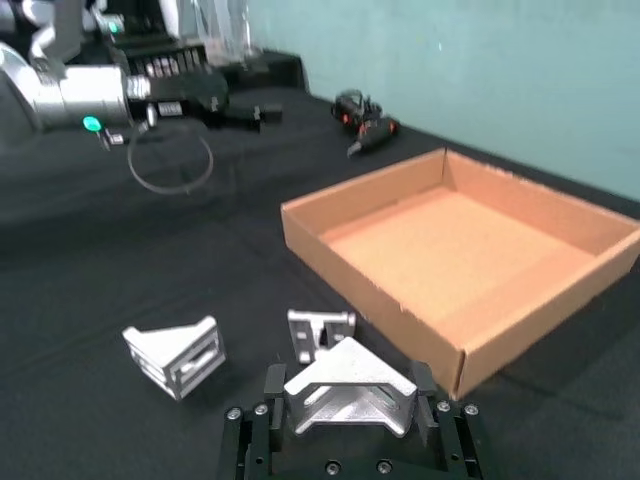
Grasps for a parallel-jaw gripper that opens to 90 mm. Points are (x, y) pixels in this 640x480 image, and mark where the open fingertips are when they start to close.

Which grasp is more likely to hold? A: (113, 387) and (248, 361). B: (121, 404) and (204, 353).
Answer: A

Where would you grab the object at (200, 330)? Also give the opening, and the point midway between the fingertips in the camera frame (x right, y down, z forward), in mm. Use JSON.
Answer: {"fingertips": [[137, 419], [222, 323]], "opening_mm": 78, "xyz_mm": [-83, 78, 243]}

